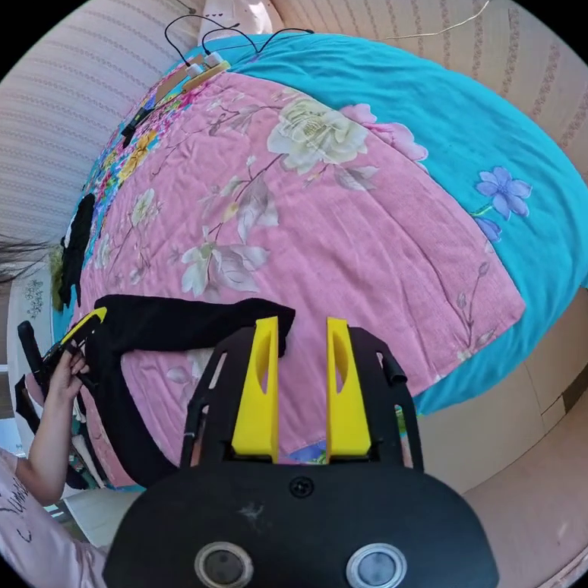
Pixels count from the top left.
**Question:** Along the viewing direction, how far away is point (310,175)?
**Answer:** 30.9 centimetres

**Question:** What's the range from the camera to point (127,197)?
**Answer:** 60.9 centimetres

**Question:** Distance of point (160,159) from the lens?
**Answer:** 53.5 centimetres

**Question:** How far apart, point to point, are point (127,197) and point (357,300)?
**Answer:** 86.4 centimetres

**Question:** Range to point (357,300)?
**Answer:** 25.2 centimetres

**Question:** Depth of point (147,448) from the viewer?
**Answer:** 42.0 centimetres

